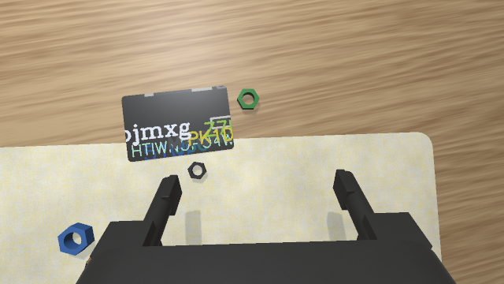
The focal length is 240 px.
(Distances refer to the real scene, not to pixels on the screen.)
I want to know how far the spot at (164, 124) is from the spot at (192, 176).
Approx. 49 mm

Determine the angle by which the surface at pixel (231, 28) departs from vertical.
Approx. 90°

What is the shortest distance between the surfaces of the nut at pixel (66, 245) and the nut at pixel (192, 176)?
Approx. 86 mm

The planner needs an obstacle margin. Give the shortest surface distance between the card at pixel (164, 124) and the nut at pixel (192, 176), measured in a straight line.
Approx. 6 mm

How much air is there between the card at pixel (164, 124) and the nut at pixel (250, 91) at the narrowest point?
Approx. 7 mm

